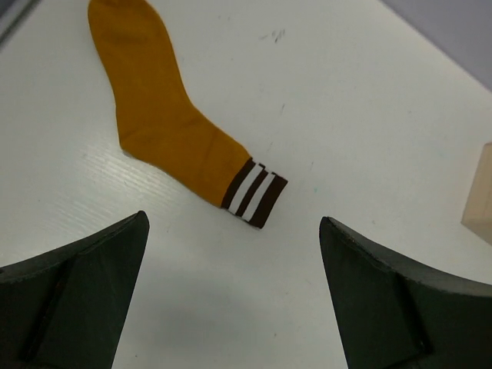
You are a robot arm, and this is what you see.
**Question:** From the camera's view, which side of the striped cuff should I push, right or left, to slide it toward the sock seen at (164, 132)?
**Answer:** right

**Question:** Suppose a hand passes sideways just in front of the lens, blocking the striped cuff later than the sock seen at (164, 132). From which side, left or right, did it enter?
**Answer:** left

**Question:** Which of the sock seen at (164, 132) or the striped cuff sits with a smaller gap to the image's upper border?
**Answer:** the sock

